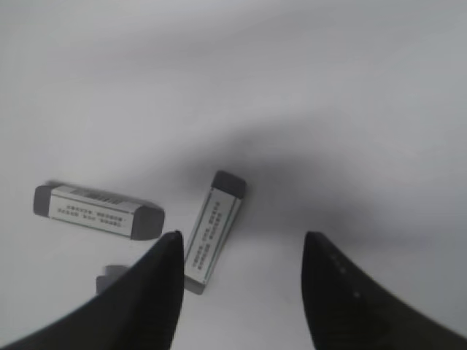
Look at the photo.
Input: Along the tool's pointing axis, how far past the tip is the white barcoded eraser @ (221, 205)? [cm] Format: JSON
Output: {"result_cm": 4.7}
